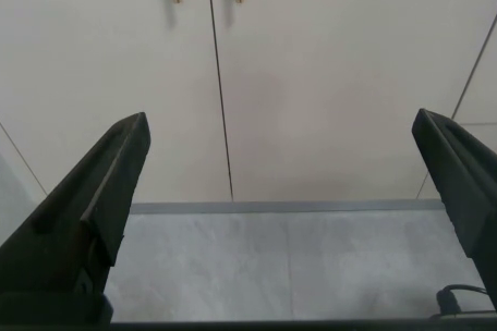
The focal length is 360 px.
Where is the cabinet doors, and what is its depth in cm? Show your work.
Position in the image: (347, 59)
Opposite edges: (221, 69), (470, 69)
Size in the image = 470 - 221 = 249 px
Actual size ≈ 39.6 cm
Depth = focal length · actual size / size in the image = 360 · 39.6 / 249 = 57.3 cm
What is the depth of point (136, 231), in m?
0.852
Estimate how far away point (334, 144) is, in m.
0.663
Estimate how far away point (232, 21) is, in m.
0.509
